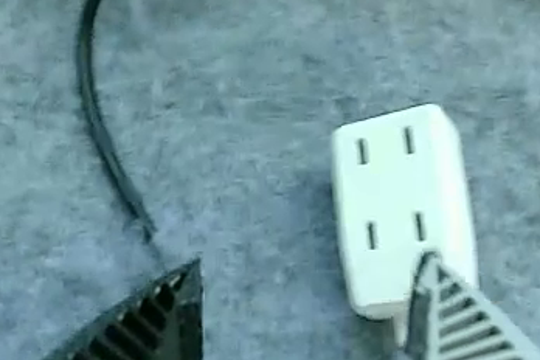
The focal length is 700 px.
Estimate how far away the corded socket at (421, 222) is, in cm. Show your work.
True size ≈ 3.3 cm
Endpoints: (336, 235), (470, 216)
Apparent size = sqrt((470 - 336)^2 + (235 - 216)^2) = 135 px
Distance = focal length * true size / apparent size = 700 * 3.3 / 135 = 17.1 cm
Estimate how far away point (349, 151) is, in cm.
18.2
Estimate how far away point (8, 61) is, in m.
0.21
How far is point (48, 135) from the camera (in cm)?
20.2
